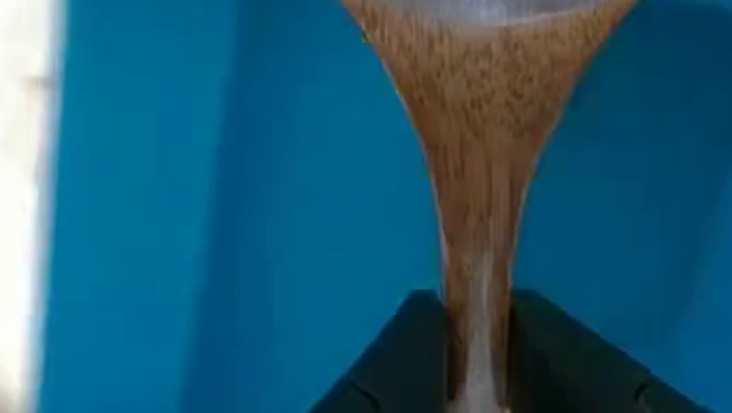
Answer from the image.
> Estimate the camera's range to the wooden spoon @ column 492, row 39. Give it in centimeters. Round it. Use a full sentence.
The range from the camera to the wooden spoon @ column 492, row 39 is 7cm.
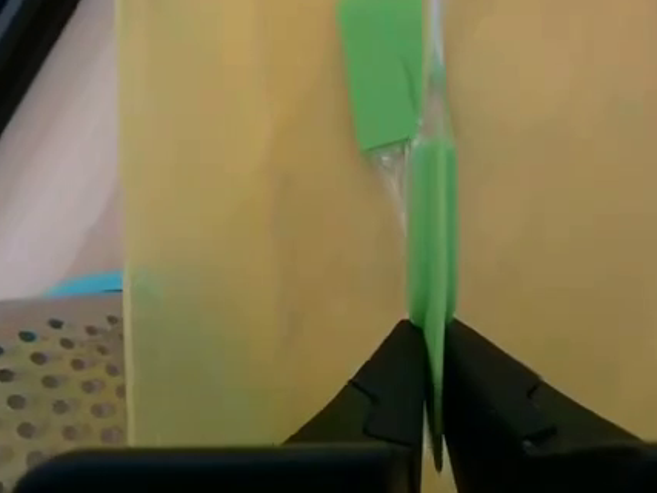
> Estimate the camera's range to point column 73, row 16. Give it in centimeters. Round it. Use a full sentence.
The range from the camera to point column 73, row 16 is 22cm.
